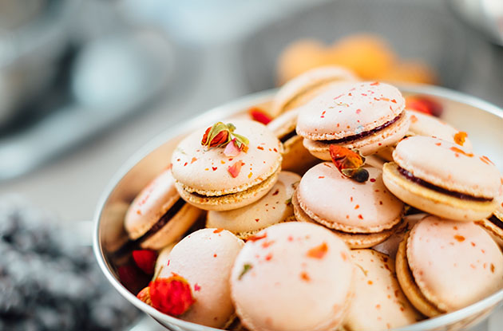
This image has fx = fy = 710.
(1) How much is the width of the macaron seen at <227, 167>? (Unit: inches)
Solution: 1.8 in wide.
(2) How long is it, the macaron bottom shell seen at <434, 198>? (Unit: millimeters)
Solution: I make the macaron bottom shell seen at <434, 198> about 41 mm.
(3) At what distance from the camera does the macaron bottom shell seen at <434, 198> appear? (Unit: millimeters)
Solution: That's 262 mm.
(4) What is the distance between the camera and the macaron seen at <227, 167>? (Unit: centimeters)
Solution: 29.3 cm, roughly.
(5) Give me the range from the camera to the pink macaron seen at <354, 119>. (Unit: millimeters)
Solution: That's 288 mm.
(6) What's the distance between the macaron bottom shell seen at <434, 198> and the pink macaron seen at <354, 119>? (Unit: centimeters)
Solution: My estimate is 4.8 cm.
